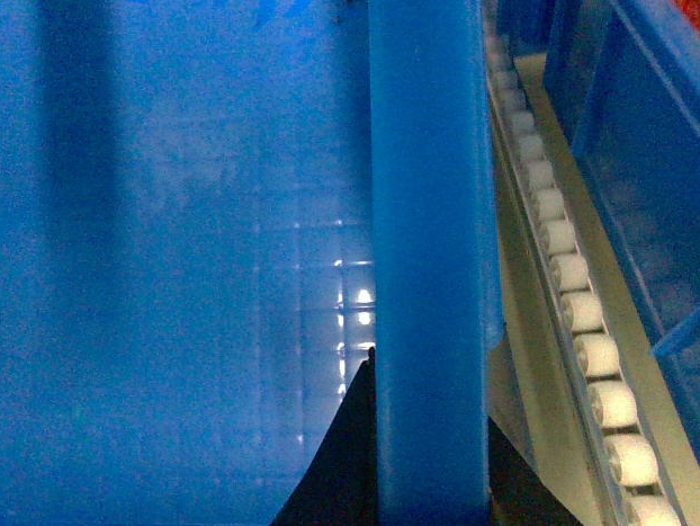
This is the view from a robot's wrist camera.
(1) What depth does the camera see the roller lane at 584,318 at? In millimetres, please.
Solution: 341
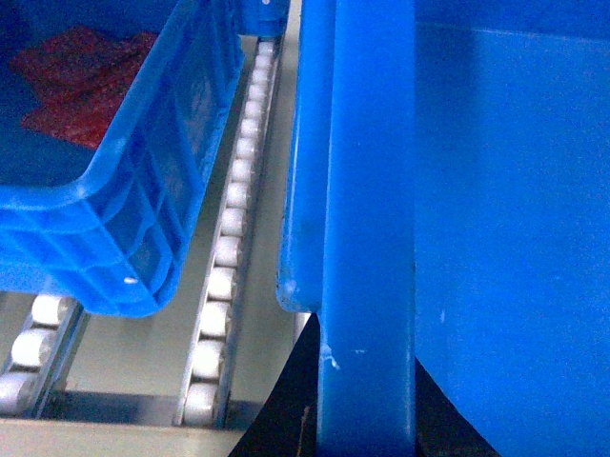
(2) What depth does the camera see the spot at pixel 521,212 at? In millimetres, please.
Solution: 243
